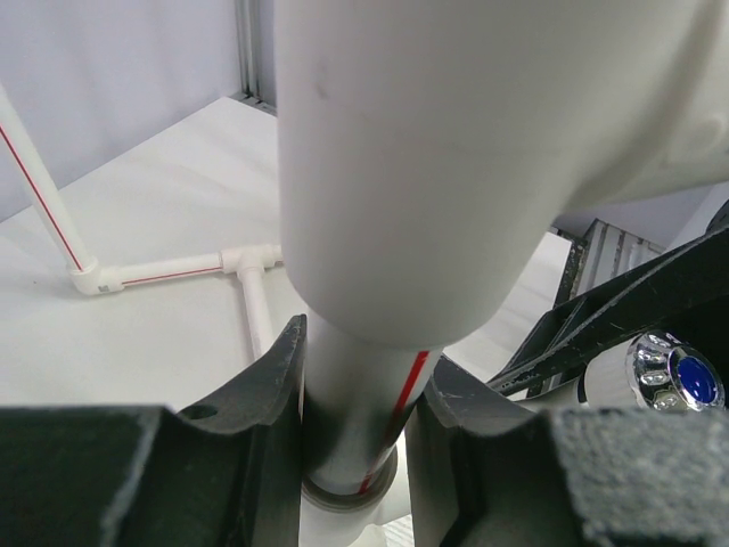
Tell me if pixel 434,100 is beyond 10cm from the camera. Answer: No.
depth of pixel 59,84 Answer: 61.4cm.
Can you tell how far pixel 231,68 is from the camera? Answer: 90.3cm.
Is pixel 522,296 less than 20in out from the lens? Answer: No.
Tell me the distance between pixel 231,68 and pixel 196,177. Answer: 31.8cm.
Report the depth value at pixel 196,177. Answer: 72.3cm.
